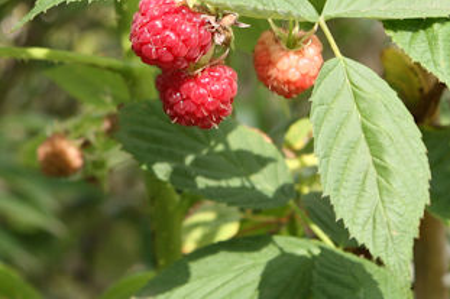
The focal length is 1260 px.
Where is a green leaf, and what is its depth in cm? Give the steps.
Position in the image: (371, 159)
Endpoints: (339, 58), (405, 275)
Size in the image = √((405 − 339)² + (275 − 58)²) = 227 px
Real size ≈ 4.9 cm
Distance = focal length × real size ÷ size in the image = 1260 × 4.9 ÷ 227 = 27.2 cm
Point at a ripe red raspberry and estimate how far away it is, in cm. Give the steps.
Position in the image: (168, 32)
Endpoints: (136, 12), (204, 54)
Size in the image = √((204 − 136)² + (54 − 12)²) = 80 px
Real size ≈ 1.7 cm
Distance = focal length × real size ÷ size in the image = 1260 × 1.7 ÷ 80 = 26.8 cm
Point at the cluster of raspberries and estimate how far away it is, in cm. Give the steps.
Position in the image: (204, 72)
Endpoints: (130, 42), (311, 84)
Size in the image = √((311 − 130)² + (84 − 42)²) = 186 px
Real size ≈ 4.2 cm
Distance = focal length × real size ÷ size in the image = 1260 × 4.2 ÷ 186 = 28.5 cm
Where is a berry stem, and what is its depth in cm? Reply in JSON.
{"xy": [38, 55], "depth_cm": 34.1}
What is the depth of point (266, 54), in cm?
29.4
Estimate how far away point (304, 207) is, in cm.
35.9
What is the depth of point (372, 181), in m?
0.27
